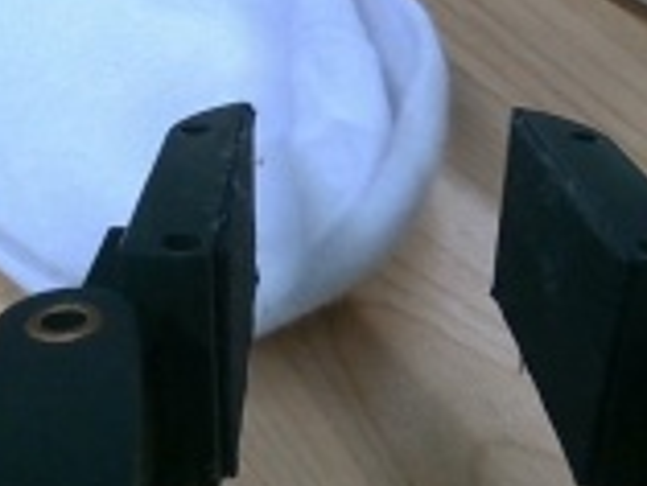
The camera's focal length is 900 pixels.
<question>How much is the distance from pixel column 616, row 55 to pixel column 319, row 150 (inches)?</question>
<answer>approx 2.5in</answer>
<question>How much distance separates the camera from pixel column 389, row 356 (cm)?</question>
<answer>I'd say 13.8cm.</answer>
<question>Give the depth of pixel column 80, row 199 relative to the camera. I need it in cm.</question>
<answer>Around 14.5cm.</answer>
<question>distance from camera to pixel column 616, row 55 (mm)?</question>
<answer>Maybe 157mm.</answer>
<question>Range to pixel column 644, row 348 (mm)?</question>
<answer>Its depth is about 75mm.</answer>
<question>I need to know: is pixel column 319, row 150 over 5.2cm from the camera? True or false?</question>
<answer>true</answer>
